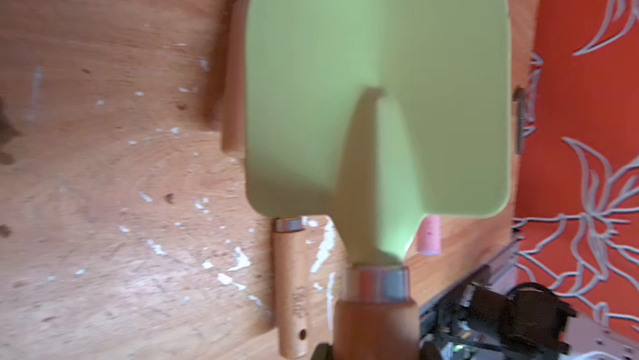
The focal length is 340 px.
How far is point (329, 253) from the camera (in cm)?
28.9
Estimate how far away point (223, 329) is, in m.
0.219
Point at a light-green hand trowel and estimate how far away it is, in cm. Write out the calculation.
Location: (380, 29)
Edge pixels: (246, 176), (509, 176)
Apparent span = 509 - 246 = 263 px
True span ~ 6.4 cm
Depth = focal length * true span / apparent span = 340 * 6.4 / 263 = 8.3 cm
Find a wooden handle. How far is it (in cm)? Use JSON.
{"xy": [377, 330], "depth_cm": 7.3}
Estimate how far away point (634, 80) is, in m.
0.651
